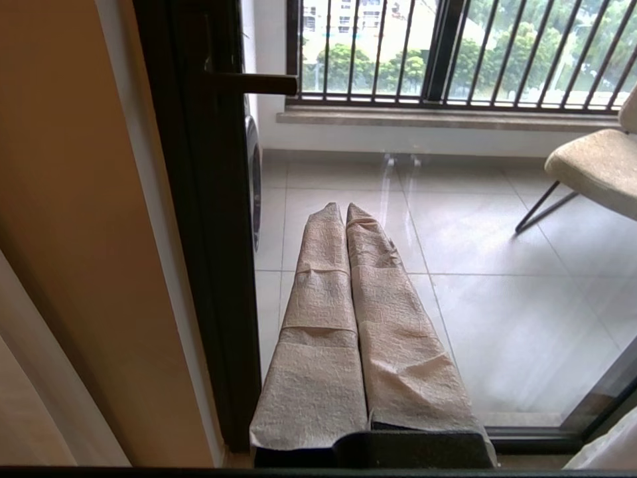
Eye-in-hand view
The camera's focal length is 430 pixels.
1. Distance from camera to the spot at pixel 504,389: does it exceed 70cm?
yes
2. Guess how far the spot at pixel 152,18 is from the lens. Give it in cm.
45.5
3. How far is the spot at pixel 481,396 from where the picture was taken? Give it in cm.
130.8
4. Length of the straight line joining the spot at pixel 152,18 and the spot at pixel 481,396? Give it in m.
1.300
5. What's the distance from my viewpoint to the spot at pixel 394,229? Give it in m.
1.803
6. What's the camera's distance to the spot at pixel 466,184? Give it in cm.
207.4
